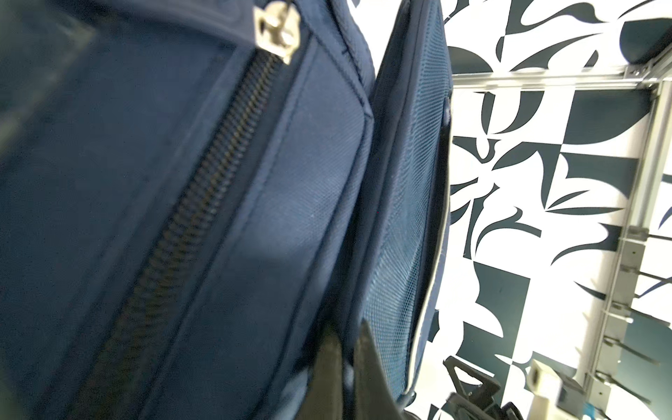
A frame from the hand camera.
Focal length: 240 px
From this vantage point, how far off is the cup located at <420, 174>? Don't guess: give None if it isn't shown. None
